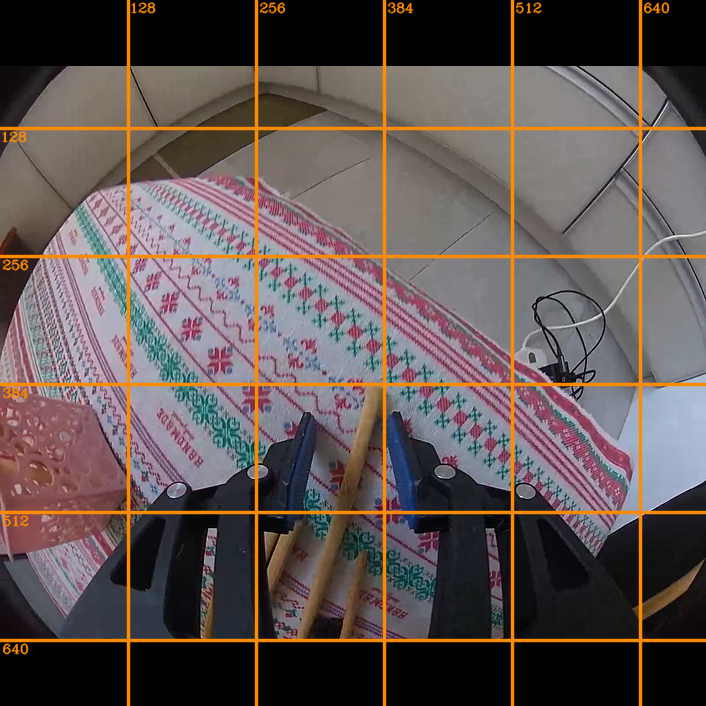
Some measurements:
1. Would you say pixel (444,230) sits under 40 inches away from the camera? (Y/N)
Y
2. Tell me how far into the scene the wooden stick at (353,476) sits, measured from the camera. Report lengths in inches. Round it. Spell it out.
Five inches
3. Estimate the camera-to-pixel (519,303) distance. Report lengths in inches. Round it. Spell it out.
Seventeen inches
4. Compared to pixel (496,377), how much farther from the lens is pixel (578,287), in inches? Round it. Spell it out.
Twelve inches
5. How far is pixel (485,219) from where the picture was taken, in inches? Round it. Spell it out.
Nineteen inches
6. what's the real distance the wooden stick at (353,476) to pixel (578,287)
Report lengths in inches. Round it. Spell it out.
Twenty-five inches
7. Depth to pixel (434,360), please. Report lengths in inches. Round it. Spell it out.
Five inches
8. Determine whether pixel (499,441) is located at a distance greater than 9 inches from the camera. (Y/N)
N
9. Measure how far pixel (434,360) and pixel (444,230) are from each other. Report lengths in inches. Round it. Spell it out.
Seventeen inches
